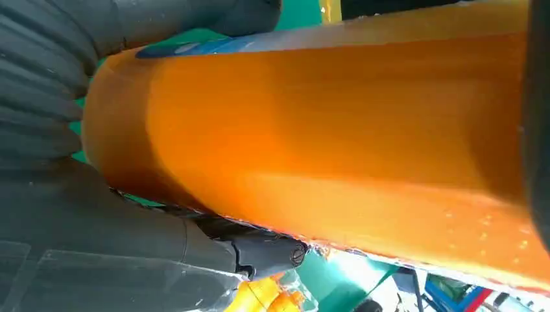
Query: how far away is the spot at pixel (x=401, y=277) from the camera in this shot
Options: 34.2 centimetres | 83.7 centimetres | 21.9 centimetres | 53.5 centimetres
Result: 83.7 centimetres
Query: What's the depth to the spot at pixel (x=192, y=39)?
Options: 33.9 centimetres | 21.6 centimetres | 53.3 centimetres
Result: 21.6 centimetres
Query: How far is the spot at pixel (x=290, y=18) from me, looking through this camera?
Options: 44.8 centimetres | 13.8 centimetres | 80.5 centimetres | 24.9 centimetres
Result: 24.9 centimetres
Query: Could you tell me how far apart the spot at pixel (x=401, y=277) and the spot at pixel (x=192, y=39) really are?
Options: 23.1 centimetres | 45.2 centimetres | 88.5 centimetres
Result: 88.5 centimetres
